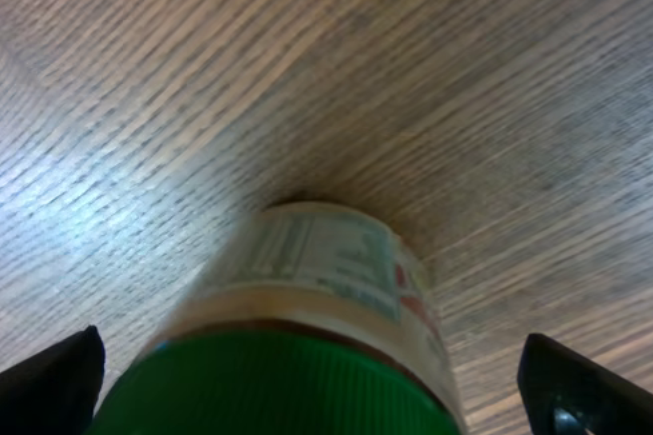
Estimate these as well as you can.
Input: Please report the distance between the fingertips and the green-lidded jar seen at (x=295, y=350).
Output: approx 2.8 cm
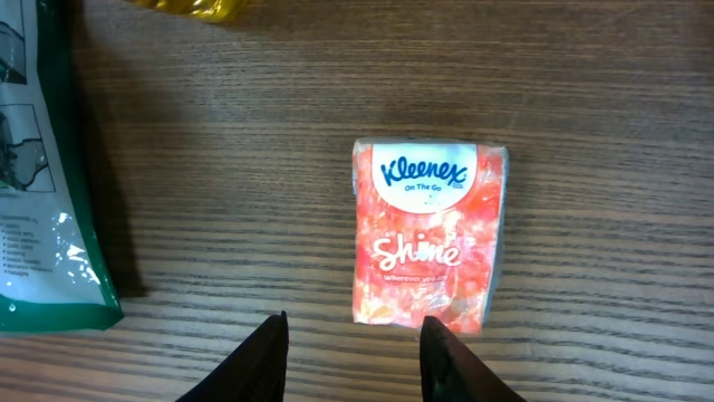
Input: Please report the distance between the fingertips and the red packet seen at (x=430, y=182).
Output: approx 6.0 cm
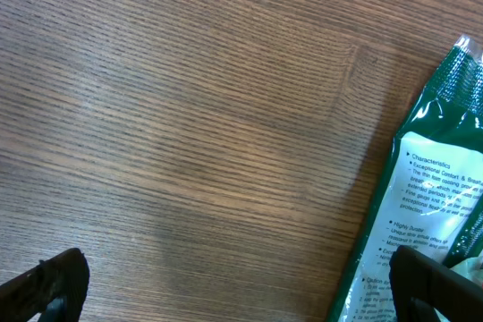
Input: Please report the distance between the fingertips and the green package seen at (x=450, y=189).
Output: approx 11.8 cm
